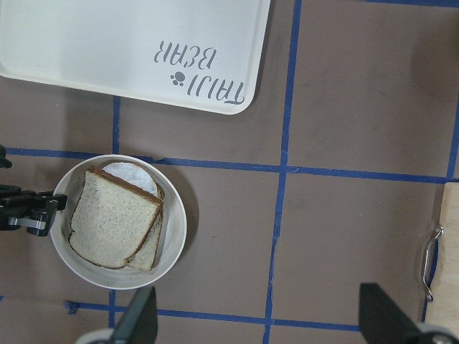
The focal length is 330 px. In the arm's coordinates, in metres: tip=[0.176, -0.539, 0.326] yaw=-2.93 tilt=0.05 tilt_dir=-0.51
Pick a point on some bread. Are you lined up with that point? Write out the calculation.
Bread: at (115, 214)
Going straight down, the gripper lands at: (248, 193)
Offset right in the image: about -0.182 m
Offset up in the image: about -0.019 m
Image right, in the arm's axes = (cos(yaw), sin(yaw)) = (cos(-2.93), sin(-2.93)) = (-0.978, -0.210)
Image up, in the arm's axes = (-sin(yaw), cos(yaw)) = (0.210, -0.978)
Move = offset right * image right + offset up * image up = -0.182 * (-0.978, -0.210) + (-0.019) * (0.210, -0.978) = (0.174, 0.057) m
Target = tip + move = (0.176, -0.539) + (0.174, 0.057) = (0.350, -0.482) m
Length of the move = sqrt(0.174^2 + 0.057^2) = 0.183 m
Lined up (within 0.02 m)? 0.183 >= 0.02, so no
